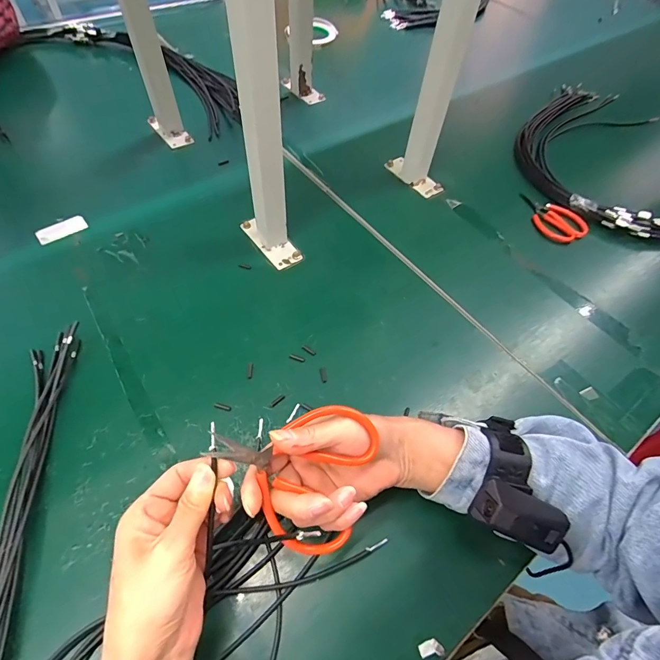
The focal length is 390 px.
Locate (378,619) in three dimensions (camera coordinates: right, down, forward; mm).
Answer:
(38, 230, 309)

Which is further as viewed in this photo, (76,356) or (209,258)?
(209,258)

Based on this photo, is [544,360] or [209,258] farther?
[209,258]

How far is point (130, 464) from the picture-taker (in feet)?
1.19

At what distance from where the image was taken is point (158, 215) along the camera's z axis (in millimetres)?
547

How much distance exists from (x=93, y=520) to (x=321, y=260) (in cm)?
37.0

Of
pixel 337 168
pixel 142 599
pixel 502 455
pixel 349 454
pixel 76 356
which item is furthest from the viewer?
pixel 337 168

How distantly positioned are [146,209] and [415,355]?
1.396 ft

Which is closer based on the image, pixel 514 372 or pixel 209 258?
pixel 514 372

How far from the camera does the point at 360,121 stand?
68.9 centimetres

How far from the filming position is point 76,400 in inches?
15.38

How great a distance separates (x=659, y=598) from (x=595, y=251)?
451 millimetres

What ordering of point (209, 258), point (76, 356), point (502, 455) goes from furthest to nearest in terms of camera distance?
point (209, 258) → point (76, 356) → point (502, 455)

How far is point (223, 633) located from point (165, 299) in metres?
0.34

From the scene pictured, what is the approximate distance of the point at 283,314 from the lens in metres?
0.47

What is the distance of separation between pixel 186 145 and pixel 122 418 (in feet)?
1.56

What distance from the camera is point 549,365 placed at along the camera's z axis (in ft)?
1.46

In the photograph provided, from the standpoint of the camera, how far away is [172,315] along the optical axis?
0.46 metres

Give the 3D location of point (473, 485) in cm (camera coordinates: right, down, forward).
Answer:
(11.2, 12.2, 30.3)

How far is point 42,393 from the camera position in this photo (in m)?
0.39

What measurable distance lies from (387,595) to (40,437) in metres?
0.34

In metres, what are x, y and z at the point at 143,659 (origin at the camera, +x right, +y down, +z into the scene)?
(-0.099, 0.175, 0.207)

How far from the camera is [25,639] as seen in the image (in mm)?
287
